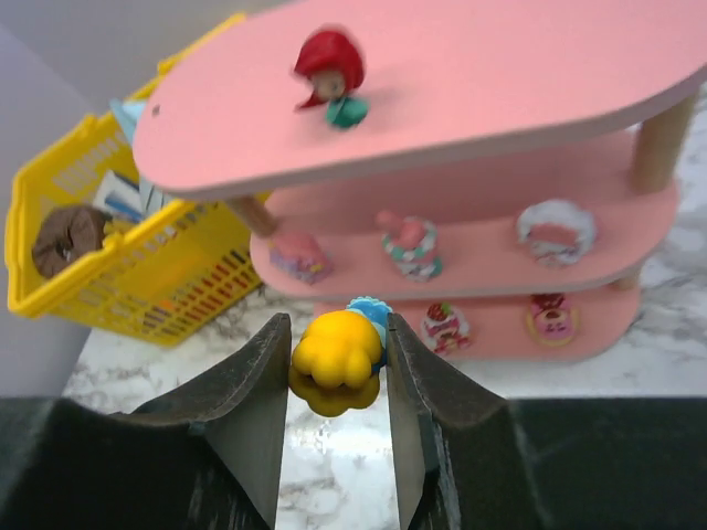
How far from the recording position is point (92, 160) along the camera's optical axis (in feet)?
2.31

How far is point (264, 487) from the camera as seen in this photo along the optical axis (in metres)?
0.10

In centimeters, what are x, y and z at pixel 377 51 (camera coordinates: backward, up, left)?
(-27.7, 13.9, -1.3)

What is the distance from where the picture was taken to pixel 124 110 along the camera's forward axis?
610 mm

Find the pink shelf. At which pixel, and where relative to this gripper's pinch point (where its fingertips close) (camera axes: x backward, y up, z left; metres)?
(531, 66), offset (-0.076, 0.125, -0.098)

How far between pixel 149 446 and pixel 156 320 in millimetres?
645

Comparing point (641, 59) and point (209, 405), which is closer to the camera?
point (209, 405)

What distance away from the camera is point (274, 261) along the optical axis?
37.9 centimetres

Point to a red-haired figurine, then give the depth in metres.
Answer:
[329,69], 0.219 metres

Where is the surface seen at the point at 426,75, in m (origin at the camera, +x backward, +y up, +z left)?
(-0.250, 0.111, -0.041)

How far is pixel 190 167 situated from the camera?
11.49 inches

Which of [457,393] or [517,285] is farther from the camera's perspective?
[517,285]

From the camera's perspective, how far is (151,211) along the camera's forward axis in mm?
532

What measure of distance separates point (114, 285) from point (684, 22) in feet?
1.93

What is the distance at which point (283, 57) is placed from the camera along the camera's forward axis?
0.31 m

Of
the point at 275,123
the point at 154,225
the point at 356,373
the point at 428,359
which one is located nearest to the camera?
the point at 428,359

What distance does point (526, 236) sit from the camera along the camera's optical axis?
315 mm

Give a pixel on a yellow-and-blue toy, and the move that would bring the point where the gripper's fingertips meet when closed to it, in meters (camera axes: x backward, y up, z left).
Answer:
(335, 373), offset (0.026, -0.010, 0.000)

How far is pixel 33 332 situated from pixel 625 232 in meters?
0.87

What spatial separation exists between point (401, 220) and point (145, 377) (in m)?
0.56
